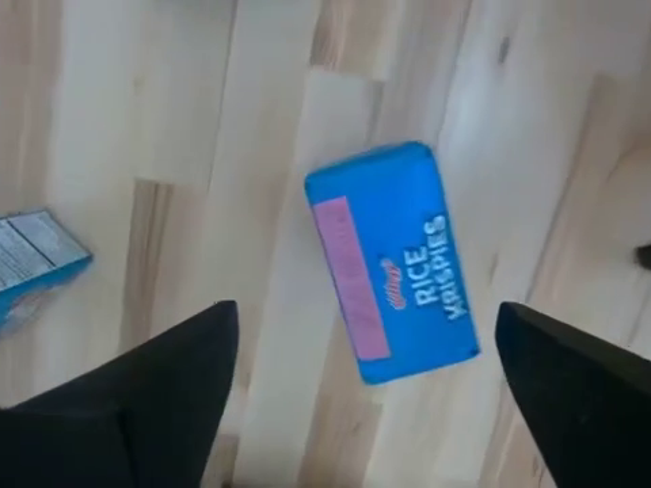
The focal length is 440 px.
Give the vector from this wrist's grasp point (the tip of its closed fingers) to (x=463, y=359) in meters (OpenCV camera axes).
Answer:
(0.033, 0.018, 0.032)

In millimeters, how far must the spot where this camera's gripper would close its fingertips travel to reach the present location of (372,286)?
29

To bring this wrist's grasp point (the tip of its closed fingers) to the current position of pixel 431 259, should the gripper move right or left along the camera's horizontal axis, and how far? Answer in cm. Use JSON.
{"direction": "right", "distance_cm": 2.1}

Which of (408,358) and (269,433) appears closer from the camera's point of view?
(408,358)

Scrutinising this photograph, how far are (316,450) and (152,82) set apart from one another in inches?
9.85

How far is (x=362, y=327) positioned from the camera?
140 mm

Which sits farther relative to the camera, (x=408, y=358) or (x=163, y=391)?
(x=408, y=358)

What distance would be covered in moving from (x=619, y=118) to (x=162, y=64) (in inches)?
9.88

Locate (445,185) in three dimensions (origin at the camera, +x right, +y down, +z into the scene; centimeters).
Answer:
(6.8, -3.3, 25.1)

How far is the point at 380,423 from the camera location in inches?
11.39

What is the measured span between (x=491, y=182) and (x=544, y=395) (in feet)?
0.598

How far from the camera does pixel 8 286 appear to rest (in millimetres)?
200

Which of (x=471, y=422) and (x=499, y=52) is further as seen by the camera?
(x=471, y=422)

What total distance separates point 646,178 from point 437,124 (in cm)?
12.2

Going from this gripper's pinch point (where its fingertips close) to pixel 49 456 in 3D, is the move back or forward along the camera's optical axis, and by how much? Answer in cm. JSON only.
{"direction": "back", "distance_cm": 6.5}

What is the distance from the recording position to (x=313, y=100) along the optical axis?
0.243 meters

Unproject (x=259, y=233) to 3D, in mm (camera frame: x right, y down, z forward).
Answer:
(-39, -6, 261)

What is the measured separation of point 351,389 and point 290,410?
43mm

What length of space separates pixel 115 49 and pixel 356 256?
19.5 cm

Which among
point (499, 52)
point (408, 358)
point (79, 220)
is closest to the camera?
point (408, 358)

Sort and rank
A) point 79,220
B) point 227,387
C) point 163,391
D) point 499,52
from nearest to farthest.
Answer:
1. point 163,391
2. point 227,387
3. point 499,52
4. point 79,220

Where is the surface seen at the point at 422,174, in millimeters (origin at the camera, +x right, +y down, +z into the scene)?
(29, -21, 130)

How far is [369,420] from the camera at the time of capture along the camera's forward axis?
0.289 m

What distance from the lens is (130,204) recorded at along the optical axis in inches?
10.22

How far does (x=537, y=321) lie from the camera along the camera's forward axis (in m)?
0.093

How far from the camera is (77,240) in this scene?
0.266 m

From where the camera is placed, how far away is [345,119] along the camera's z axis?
0.245m
